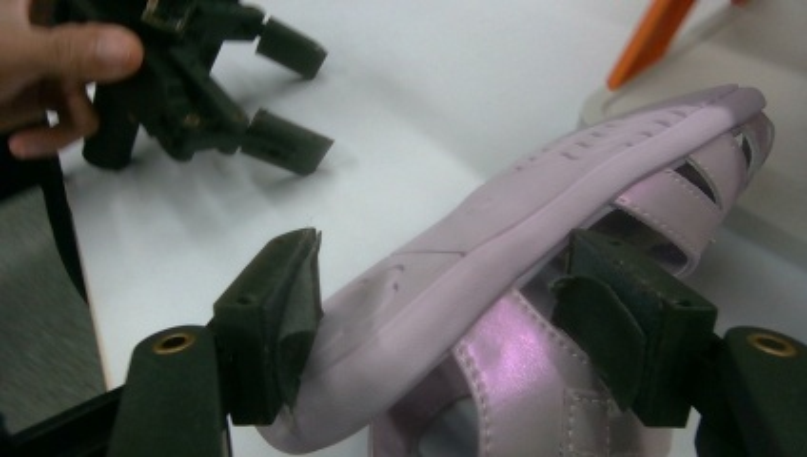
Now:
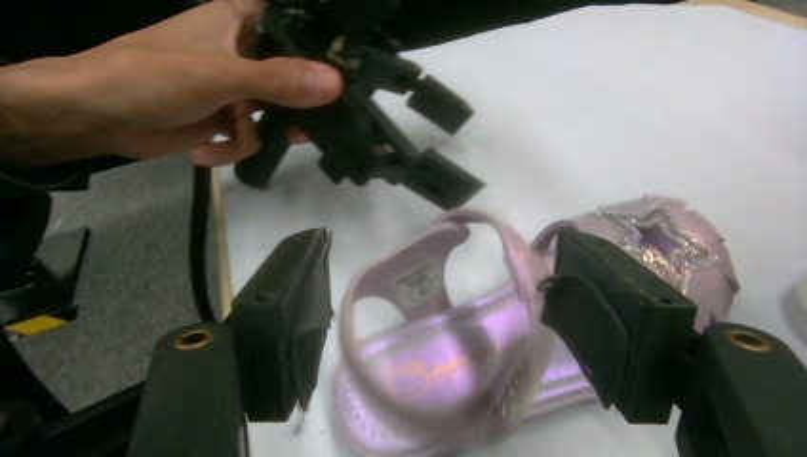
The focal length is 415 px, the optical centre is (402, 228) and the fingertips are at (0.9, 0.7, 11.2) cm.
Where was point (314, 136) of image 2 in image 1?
[133, 110]
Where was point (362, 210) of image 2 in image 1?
[222, 183]
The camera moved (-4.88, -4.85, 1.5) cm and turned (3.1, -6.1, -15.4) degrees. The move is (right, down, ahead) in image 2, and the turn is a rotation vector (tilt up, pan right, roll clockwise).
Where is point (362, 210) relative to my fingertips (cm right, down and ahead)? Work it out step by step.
Match in image 1: (222, 183)
Lens distortion: small
Corrected for the turn = (222, 183) rotated by (-3.1, 6.1, 15.4) degrees = (287, 168)
Shift in x = 287 - 362 = -75 px
Pixels from centre = 287 - 402 = -115 px
Depth = (focal length · move right - pixels from centre · move ahead) / shift = (415 · (-4.88) - (-115) · 1.5) / (-75) = (-2025.2 - (-172.5)) / (-75) = -1852.7 / (-75) = 24.7 cm
Right of the camera = (x - centre x) · depth / focal length = (362 - 402) · 24.7 / 415 = -2.4 cm
Down from the camera = (y - centre y) · depth / focal length = (210 - 228) · 24.7 / 415 = -1.1 cm
From the fingertips = (right, down, depth) - fingertips = (-2.4, -1.1, 24.7) - (0.9, 0.7, 11.2) = (-3.3, -1.8, 13.5) cm
Between the fingers? no
